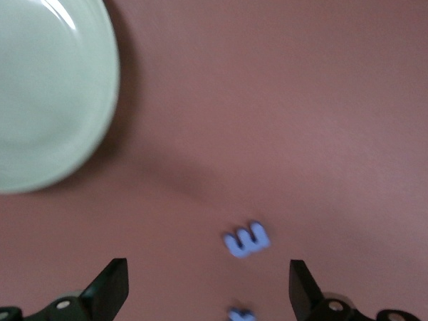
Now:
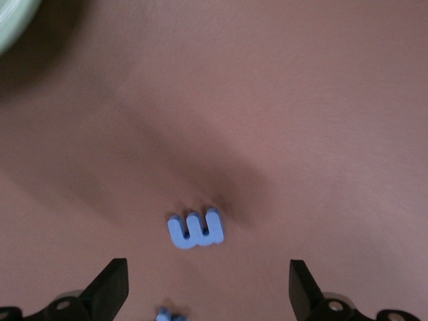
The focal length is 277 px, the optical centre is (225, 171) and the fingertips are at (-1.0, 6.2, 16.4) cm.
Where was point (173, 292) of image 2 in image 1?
[238, 293]
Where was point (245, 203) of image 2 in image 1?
[278, 213]
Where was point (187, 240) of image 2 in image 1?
[242, 249]
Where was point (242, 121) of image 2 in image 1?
[262, 154]
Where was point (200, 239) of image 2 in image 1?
[252, 247]
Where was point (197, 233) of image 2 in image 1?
[249, 242]
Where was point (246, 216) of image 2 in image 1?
[282, 223]
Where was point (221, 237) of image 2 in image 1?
[267, 242]
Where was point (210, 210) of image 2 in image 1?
[254, 223]
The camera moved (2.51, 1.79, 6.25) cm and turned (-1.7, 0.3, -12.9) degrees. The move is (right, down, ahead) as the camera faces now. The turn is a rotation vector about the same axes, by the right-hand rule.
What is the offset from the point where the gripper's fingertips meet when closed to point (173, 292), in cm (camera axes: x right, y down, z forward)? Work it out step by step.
In image 1: (238, 293)
Lens distortion: small
Without the rotation = (238, 293) rotated by (1.7, -0.3, 12.9) degrees = (210, 283)
Parallax in x = 210 − 173 = 37 px
Pixels from centre = 210 − 225 = -15 px
Depth = (focal length × move right − pixels from centre × move ahead) / parallax = (277 × 2.51 − (-15) × 6.25) / 37 = (695.27 − (-93.75)) / 37 = 789.02 / 37 = 21.3 cm
Right of the camera = (x − centre x) × depth / focal length = (173 − 225) × 21.3 / 277 = -4.0 cm
Down from the camera = (y − centre y) × depth / focal length = (292 − 171) × 21.3 / 277 = 9.3 cm
From the fingertips = (right, down, depth) − fingertips = (-4.0, 9.3, 21.3) − (-1.0, 6.2, 16.4) = (-3.0, 3.1, 4.9) cm
Between the fingers? no
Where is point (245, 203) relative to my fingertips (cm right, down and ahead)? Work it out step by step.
In image 1: (278, 213)
Lens distortion: small
Without the rotation = (278, 213) rotated by (1.7, -0.3, 12.9) degrees = (267, 215)
Parallax in x = 267 − 245 = 22 px
Pixels from centre = 267 − 225 = 42 px
Depth = (focal length × move right − pixels from centre × move ahead) / parallax = (277 × 2.51 − 42 × 6.25) / 22 = (695.27 − 262.5) / 22 = 432.77 / 22 = 19.7 cm
Right of the camera = (x − centre x) × depth / focal length = (245 − 225) × 19.7 / 277 = 1.4 cm
Down from the camera = (y − centre y) × depth / focal length = (203 − 171) × 19.7 / 277 = 2.3 cm
From the fingertips = (right, down, depth) − fingertips = (1.4, 2.3, 19.7) − (-1.0, 6.2, 16.4) = (2.4, -3.9, 3.3) cm
Between the fingers? no
